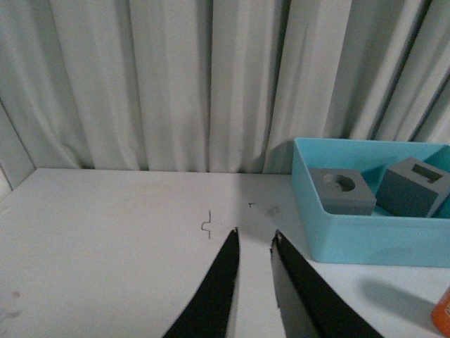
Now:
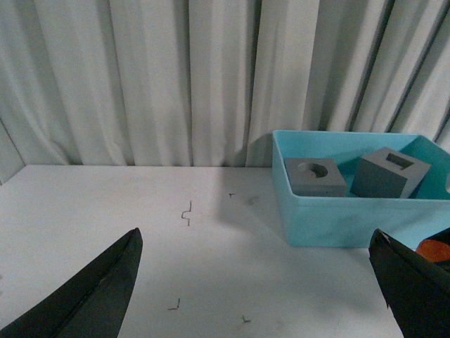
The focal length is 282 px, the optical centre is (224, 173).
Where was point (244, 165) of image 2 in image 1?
[261, 171]
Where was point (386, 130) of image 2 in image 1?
[409, 138]
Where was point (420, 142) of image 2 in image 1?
[446, 152]
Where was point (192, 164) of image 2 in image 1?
[208, 170]
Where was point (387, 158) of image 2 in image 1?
[413, 169]
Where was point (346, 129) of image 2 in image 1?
[369, 136]
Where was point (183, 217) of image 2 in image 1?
[203, 228]
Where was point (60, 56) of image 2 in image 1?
[75, 57]
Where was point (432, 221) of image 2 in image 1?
out of view
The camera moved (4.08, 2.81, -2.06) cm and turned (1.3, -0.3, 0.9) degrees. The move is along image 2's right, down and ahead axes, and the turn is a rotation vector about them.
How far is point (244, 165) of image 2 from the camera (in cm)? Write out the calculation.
Match in image 1: (261, 171)
Lens distortion: small
Corrected for the turn = (261, 171) rotated by (-1.3, 0.3, -0.9) degrees = (263, 177)
Parallax in x = 263 − 244 = 19 px
Pixels from centre = 263 − 224 = 39 px
Depth = (focal length × move right − pixels from centre × move ahead) / parallax = (282 × 4.08 − 39 × (-2.06)) / 19 = (1150.56 − (-80.34)) / 19 = 1230.9 / 19 = 64.8 cm
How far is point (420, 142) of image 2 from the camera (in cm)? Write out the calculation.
Match in image 1: (446, 152)
Lens distortion: small
Corrected for the turn = (446, 152) rotated by (-1.3, 0.3, -0.9) degrees = (448, 155)
Parallax in x = 448 − 420 = 28 px
Pixels from centre = 448 − 224 = 224 px
Depth = (focal length × move right − pixels from centre × move ahead) / parallax = (282 × 4.08 − 224 × (-2.06)) / 28 = (1150.56 − (-461.44)) / 28 = 1612 / 28 = 57.6 cm
